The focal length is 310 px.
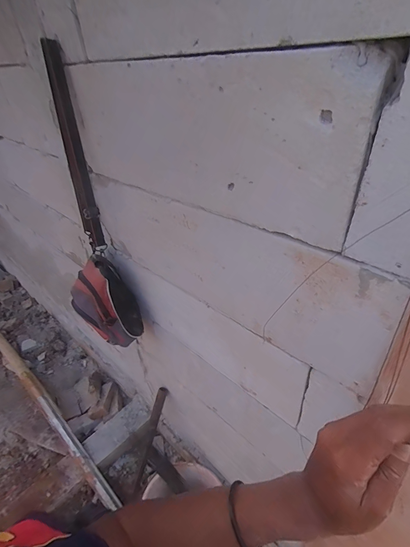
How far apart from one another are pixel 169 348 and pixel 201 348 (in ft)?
0.535

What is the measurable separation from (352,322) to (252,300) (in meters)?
0.160

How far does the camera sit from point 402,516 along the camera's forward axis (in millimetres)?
475

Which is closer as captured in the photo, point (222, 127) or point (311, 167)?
point (311, 167)

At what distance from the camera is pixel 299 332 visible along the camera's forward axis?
46.2 cm

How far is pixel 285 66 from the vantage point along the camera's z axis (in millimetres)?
302

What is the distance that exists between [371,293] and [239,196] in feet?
0.666

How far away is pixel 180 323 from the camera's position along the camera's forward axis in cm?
75.9

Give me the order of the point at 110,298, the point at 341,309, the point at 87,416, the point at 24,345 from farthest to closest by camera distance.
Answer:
1. the point at 24,345
2. the point at 87,416
3. the point at 110,298
4. the point at 341,309

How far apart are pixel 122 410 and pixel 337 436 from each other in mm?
1269

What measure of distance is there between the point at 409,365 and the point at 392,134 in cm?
24.5

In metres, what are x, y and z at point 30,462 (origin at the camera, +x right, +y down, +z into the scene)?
(-0.690, 0.744, 1.217)

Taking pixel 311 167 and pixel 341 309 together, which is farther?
pixel 341 309

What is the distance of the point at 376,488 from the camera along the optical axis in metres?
0.231

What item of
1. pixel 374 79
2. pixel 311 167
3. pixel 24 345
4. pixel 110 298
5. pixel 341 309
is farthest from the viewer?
pixel 24 345

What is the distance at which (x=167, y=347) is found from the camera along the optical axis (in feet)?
2.890

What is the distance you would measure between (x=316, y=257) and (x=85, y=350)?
1.551 metres

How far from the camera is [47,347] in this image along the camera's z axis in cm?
172.1

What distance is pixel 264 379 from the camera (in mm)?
594

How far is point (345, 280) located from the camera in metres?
0.364

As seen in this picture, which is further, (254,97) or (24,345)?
(24,345)

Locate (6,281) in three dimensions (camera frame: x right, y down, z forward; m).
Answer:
(-1.392, 0.056, 2.166)

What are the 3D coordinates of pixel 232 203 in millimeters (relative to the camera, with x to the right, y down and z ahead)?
(38, -98, 434)
